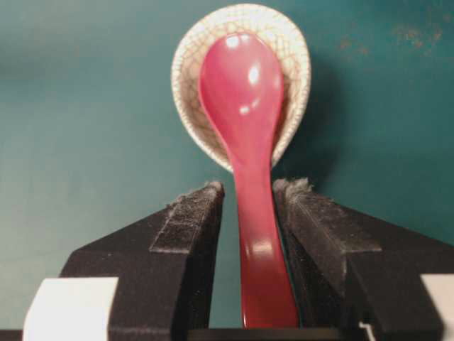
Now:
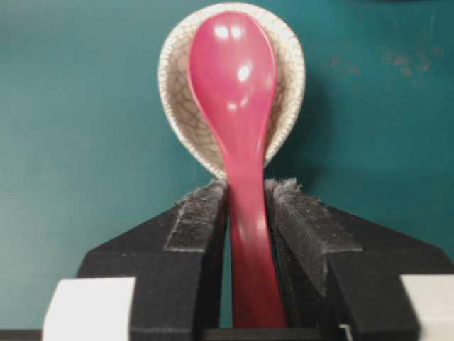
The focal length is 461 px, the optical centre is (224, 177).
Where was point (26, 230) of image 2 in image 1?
[74, 242]
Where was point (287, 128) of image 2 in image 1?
[297, 119]
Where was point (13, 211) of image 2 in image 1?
[61, 226]
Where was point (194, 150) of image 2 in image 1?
[211, 152]
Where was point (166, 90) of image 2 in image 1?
[180, 99]
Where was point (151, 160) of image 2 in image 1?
[177, 164]
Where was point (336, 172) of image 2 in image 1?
[354, 154]
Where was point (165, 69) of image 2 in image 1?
[178, 79]
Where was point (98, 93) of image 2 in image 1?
[124, 108]
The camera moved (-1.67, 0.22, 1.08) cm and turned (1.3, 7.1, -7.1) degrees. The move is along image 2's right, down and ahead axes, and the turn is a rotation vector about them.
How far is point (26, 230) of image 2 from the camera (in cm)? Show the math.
Same point in image 1: (74, 242)
Lens distortion: small
With the camera's turn undone = (74, 242) rotated by (-1.3, -7.1, 7.1) degrees = (-1, 233)
Disparity in x = -1 - 26 = -27 px
Pixels from centre = -1 - 224 = -225 px
Depth = (focal length * move right - pixels from centre * move ahead) / disparity = (461 * (-1.67) - (-225) * 1.08) / (-27) = (-769.87 - (-243)) / (-27) = -526.87 / (-27) = 19.5 cm
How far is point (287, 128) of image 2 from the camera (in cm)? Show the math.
Same point in image 1: (297, 119)
Lens distortion: small
With the camera's turn undone = (297, 119) rotated by (-1.3, -7.1, 7.1) degrees = (245, 136)
Disparity in x = 245 - 287 = -42 px
Pixels from centre = 245 - 224 = 21 px
Depth = (focal length * move right - pixels from centre * move ahead) / disparity = (461 * (-1.67) - 21 * 1.08) / (-42) = (-769.87 - 22.68) / (-42) = -792.55 / (-42) = 18.9 cm
